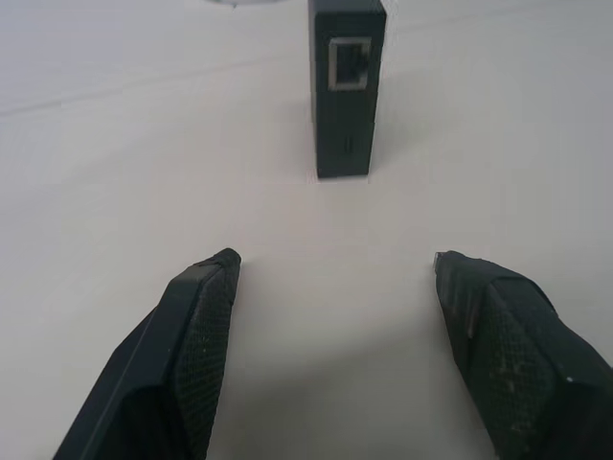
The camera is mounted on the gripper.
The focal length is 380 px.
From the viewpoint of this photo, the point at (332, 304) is 10.1cm away.
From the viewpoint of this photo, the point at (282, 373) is 9.0cm away.
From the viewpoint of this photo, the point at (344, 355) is 9.2cm away.
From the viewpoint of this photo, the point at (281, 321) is 9.9cm away.
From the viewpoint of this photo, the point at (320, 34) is 10.0cm away.
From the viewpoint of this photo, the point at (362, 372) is 8.9cm away.
